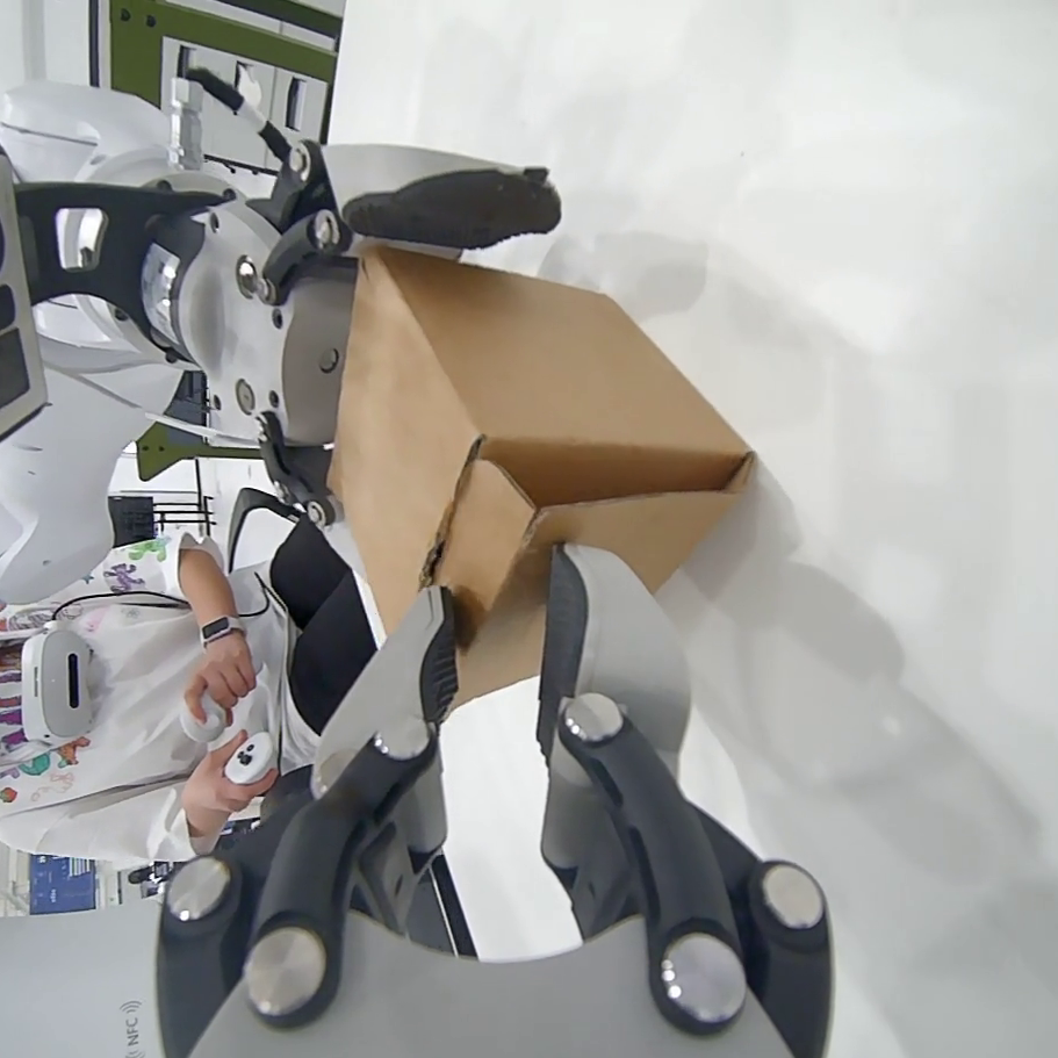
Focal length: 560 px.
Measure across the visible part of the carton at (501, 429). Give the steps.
Physical size ~ 10.9 cm
Endpoints: (363, 558), (625, 315)
Size in the image = sqrt((625 - 363)**2 + (558 - 315)**2) = 357 px
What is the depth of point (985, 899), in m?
0.103
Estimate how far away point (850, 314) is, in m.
0.116
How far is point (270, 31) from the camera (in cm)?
55.8
